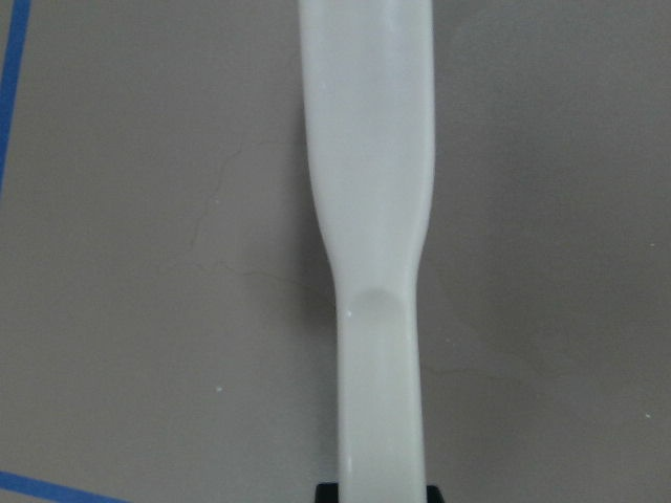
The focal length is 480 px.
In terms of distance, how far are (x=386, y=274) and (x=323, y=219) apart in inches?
0.97

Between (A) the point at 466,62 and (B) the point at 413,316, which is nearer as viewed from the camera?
(B) the point at 413,316

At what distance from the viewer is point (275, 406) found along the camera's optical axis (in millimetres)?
262

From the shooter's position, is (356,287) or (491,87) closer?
(356,287)

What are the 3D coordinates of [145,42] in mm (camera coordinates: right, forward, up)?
(-103, 260, 111)

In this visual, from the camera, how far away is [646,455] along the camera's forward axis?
24.5 centimetres

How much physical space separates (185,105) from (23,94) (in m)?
0.092

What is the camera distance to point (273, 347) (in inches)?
10.28

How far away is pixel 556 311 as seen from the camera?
247 mm

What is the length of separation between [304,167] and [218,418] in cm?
14.5

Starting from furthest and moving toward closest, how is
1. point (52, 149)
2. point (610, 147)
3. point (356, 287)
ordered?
1. point (52, 149)
2. point (610, 147)
3. point (356, 287)

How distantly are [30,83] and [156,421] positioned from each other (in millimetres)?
199

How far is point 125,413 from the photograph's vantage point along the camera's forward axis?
0.268 meters

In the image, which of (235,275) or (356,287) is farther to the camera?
(235,275)

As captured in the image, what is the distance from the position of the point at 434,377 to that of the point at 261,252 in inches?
4.44

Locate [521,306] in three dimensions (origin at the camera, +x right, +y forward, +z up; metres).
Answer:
(0.094, 0.248, -0.029)

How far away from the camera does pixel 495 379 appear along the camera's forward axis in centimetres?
25.0

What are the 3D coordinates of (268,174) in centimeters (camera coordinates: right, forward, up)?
(-3.6, 25.8, 4.0)

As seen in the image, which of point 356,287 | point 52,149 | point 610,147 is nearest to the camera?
point 356,287

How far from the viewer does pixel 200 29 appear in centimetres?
25.8

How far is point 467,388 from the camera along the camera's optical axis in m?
0.252

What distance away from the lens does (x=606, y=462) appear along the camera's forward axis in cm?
24.7

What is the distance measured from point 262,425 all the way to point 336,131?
7.22 inches
